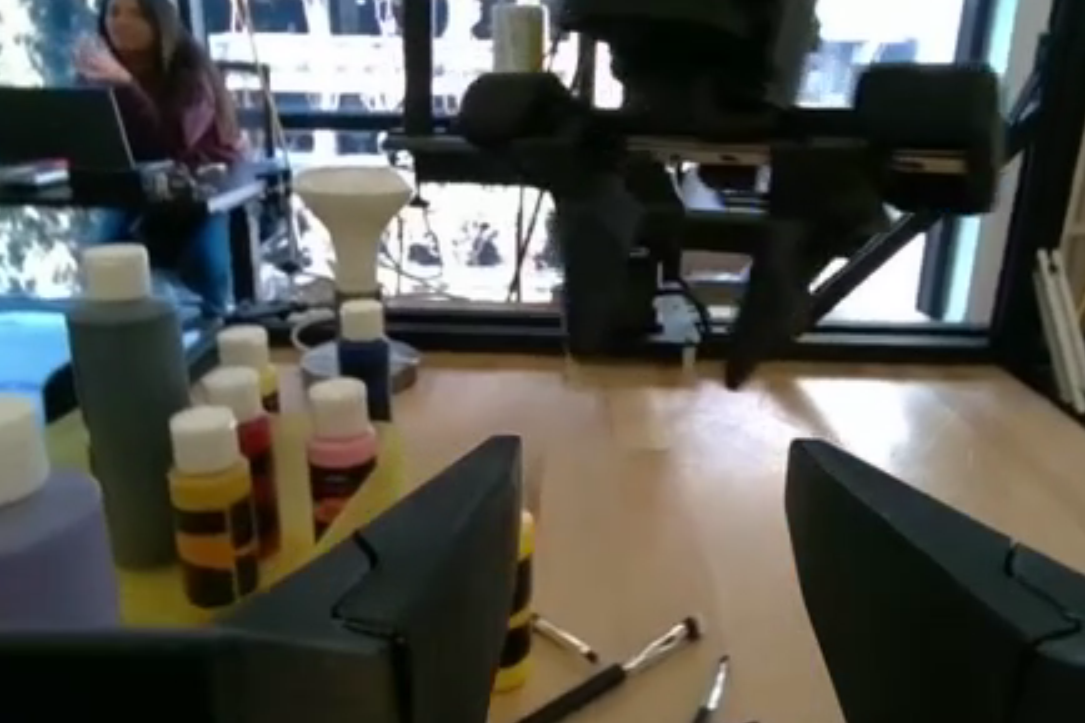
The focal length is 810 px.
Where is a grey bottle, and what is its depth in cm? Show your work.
Position in the image: (133, 394)
Endpoints: (110, 247), (160, 563)
Size in pixels = sqrt((160 - 110)^2 + (563 - 247)^2) = 320 px
True size: about 16.2 cm
Distance = focal length * true size / size in pixels = 810 * 16.2 / 320 = 41.0 cm
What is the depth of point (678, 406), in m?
0.654
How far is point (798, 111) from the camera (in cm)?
26.2
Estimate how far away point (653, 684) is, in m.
0.353
